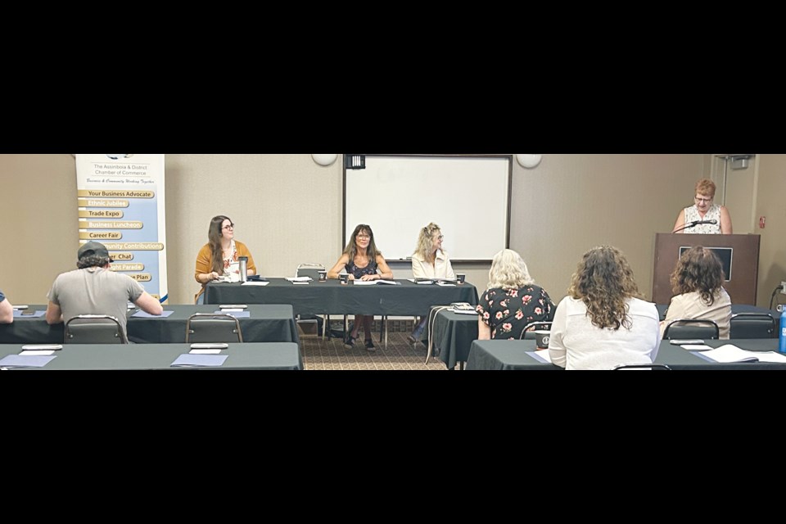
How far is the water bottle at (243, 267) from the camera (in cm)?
643.4
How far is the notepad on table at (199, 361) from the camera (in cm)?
324.6
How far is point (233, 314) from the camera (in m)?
4.898
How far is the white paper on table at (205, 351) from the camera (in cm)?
345.5
